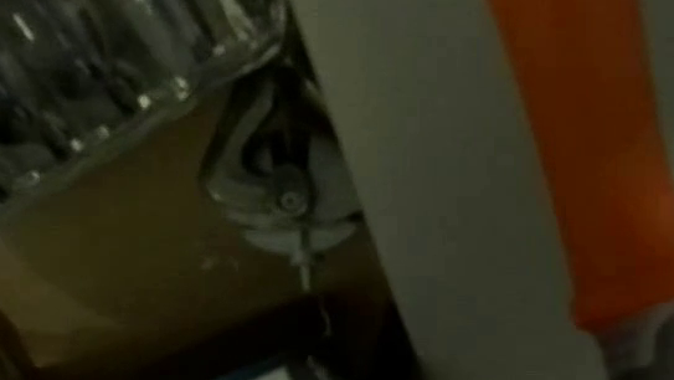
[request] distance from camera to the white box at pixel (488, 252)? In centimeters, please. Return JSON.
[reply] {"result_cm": 12.1}
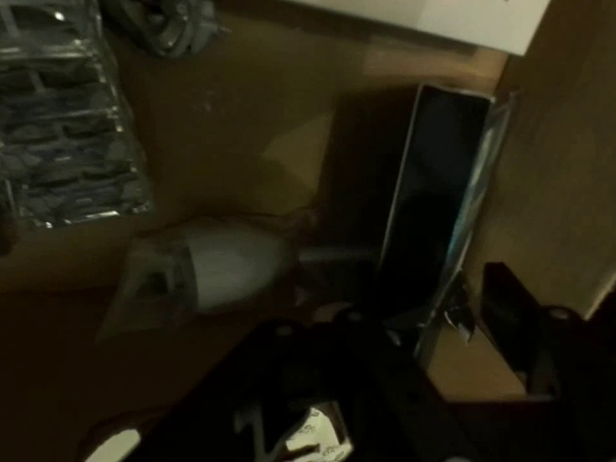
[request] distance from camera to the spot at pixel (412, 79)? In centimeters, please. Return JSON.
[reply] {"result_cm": 19.9}
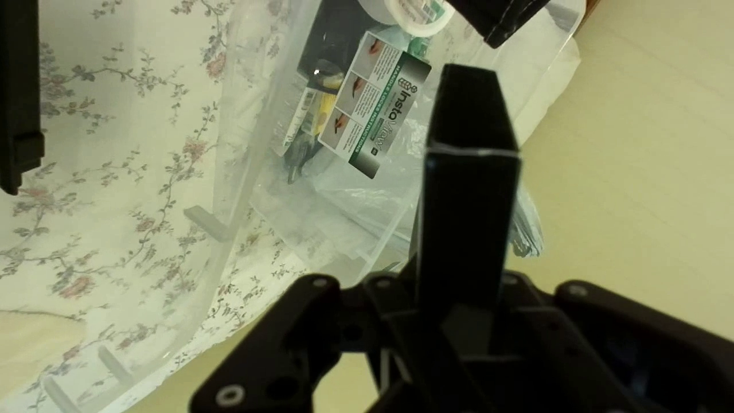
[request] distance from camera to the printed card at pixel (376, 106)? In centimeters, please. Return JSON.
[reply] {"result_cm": 51.8}
